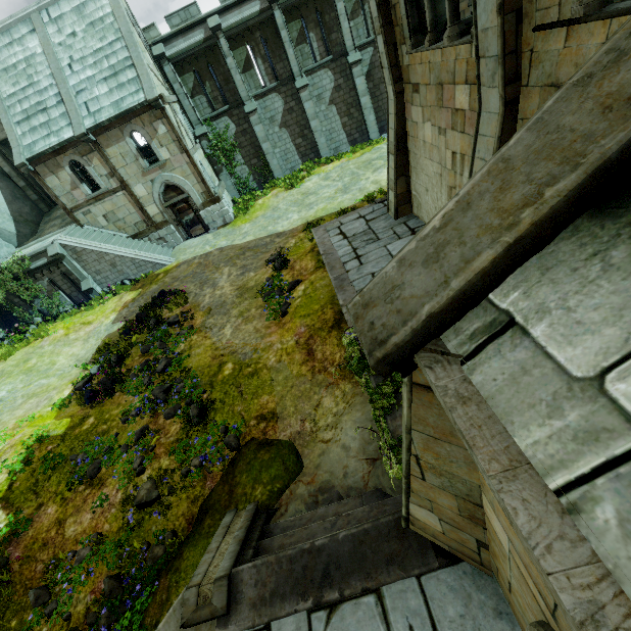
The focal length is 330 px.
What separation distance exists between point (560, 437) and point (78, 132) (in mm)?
23154

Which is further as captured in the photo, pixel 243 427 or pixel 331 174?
pixel 331 174

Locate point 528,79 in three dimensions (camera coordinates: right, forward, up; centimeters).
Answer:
(317, 480, 352)

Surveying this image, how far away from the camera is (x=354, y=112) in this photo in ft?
75.0

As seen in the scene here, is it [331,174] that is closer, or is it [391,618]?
[391,618]

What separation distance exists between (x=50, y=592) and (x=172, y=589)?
3201mm

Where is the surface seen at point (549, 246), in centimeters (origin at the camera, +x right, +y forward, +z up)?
(109, 152, 32)

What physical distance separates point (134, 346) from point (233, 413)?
7283mm

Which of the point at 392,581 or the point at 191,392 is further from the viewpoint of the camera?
the point at 191,392

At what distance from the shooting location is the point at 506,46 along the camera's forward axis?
183 inches

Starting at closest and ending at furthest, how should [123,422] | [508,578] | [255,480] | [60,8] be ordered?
[508,578], [255,480], [123,422], [60,8]

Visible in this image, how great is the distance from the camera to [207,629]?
4.50 metres

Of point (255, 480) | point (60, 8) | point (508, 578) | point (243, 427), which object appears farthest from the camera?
point (60, 8)

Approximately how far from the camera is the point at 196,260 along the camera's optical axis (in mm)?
18718

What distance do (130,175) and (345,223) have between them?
14638mm

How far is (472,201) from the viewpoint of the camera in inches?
67.9

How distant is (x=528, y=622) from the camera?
285 cm

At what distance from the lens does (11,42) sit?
17.6m

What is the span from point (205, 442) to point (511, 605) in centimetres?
684

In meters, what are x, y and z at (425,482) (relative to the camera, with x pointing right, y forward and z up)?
(1.01, 3.02, -1.53)

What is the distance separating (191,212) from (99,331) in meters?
10.5

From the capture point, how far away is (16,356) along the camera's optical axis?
1563cm

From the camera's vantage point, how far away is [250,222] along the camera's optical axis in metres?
20.4
